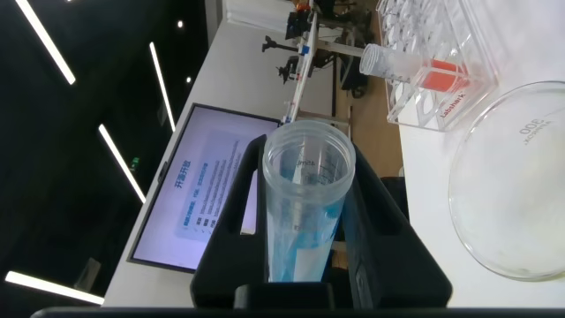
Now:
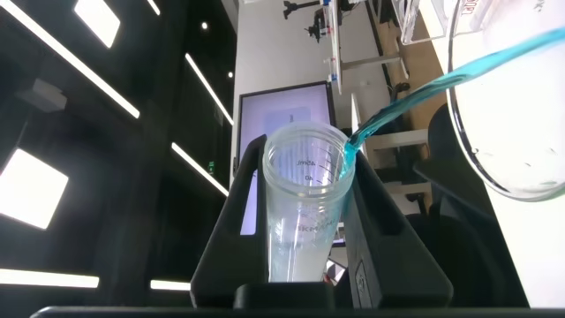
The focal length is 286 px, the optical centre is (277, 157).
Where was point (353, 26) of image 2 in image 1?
[317, 82]
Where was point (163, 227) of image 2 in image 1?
[53, 212]
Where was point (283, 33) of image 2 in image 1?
[254, 63]
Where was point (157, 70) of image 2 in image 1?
[114, 45]
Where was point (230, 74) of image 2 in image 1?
[189, 79]
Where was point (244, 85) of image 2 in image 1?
[200, 95]
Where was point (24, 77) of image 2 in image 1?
out of view
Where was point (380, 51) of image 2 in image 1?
[333, 112]
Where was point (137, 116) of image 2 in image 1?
[72, 82]
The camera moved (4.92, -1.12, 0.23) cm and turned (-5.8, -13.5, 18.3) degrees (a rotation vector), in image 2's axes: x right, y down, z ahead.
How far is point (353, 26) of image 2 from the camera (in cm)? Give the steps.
Match in image 1: (317, 82)
Lens distortion: small
With the camera's turn undone = (317, 82) rotated by (5.8, 13.5, -18.3) degrees = (357, 24)
Disparity in x = 357 - 353 = 4 px, too small to triangulate
Depth ≈ 413.6 cm
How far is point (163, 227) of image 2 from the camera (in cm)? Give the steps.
Match in image 1: (53, 212)
Lens distortion: small
With the camera's turn undone = (53, 212) rotated by (5.8, 13.5, -18.3) degrees = (168, 225)
Disparity in x = 168 - 163 = 5 px, too small to triangulate
Depth ≈ 456.0 cm
